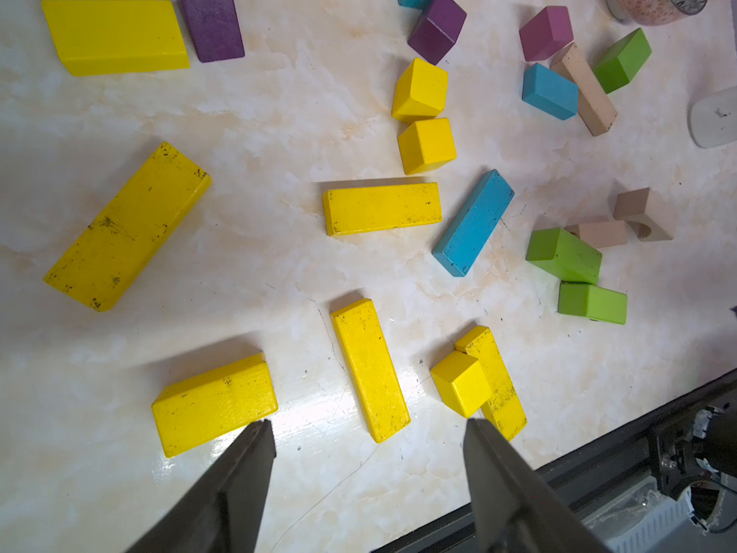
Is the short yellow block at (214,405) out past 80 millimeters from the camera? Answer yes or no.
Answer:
Yes.
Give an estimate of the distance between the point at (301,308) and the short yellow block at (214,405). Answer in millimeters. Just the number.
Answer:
74
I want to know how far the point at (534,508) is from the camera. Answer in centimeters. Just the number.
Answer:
6.4
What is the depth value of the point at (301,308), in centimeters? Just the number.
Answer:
21.5
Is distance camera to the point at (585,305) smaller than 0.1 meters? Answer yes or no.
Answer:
No.
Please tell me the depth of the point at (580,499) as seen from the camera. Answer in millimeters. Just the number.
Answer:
318
